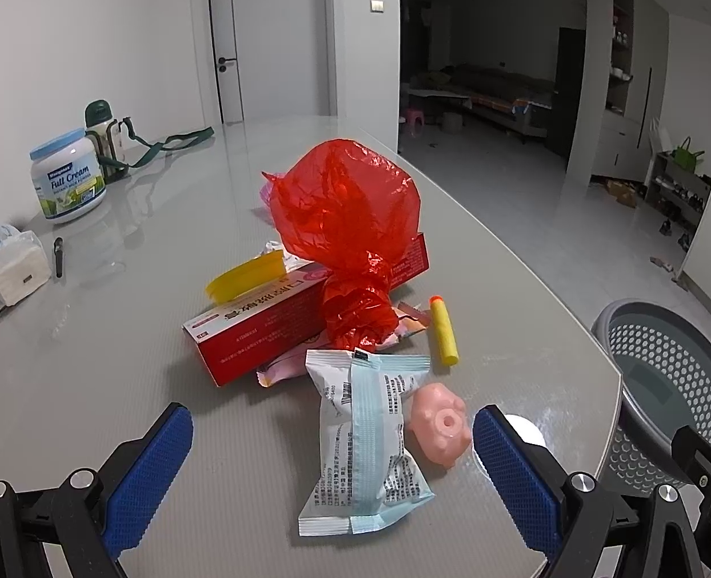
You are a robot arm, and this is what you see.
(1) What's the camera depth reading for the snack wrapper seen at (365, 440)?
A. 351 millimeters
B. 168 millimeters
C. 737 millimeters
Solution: B.
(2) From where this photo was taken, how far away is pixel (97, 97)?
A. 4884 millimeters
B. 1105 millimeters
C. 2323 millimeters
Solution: B.
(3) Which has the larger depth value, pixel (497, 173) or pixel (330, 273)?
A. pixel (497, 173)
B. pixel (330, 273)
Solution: A.
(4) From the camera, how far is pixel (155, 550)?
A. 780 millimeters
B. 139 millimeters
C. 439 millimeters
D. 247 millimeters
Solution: B.
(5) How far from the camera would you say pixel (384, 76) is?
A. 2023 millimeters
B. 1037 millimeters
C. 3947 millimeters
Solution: A.
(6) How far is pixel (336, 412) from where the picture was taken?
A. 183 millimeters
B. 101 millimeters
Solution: A.
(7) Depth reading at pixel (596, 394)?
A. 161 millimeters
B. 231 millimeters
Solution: B.
